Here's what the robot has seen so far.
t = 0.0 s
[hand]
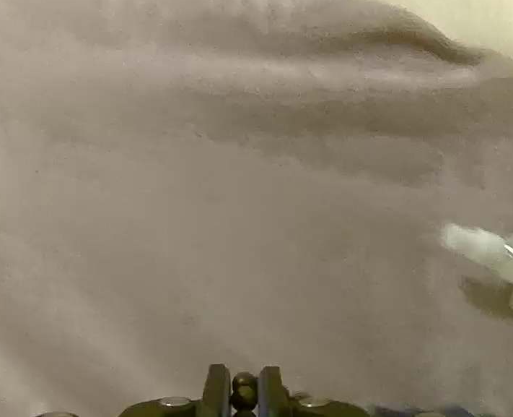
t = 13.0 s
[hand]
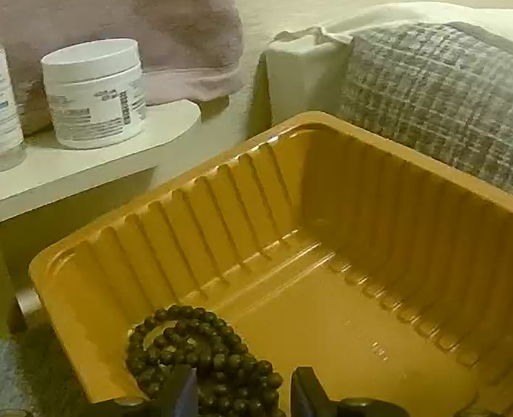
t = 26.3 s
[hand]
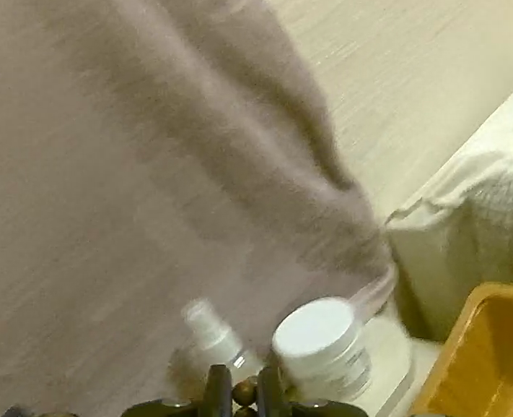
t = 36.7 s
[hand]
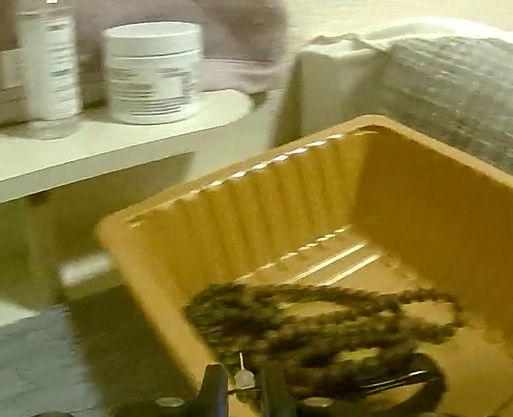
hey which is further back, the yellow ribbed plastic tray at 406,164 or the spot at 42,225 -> the yellow ribbed plastic tray at 406,164
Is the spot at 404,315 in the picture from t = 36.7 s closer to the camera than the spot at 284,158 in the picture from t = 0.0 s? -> yes
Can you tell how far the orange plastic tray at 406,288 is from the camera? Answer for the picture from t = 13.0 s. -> about 30.2 centimeters
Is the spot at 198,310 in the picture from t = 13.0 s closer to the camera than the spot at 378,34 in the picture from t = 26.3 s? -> yes
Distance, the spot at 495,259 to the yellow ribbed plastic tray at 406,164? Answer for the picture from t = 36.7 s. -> about 8.9 centimeters
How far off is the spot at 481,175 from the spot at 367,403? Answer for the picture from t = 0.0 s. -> about 20.2 centimeters
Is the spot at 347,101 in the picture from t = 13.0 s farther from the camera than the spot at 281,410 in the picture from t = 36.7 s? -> yes
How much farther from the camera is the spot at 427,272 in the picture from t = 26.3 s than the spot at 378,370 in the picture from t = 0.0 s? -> 21.7 centimeters
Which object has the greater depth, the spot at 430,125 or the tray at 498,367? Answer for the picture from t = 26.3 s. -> the spot at 430,125
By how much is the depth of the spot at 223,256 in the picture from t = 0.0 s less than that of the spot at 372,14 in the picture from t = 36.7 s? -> 20.1 centimeters
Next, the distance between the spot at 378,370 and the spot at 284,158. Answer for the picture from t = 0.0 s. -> about 16.2 centimeters
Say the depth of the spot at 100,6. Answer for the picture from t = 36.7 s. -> about 33.7 centimeters
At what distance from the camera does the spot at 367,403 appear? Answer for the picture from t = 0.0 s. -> about 33.5 centimeters
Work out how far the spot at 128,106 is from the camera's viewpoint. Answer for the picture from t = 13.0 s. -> about 32.4 centimeters
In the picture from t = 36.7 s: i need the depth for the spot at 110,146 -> about 30.2 centimeters
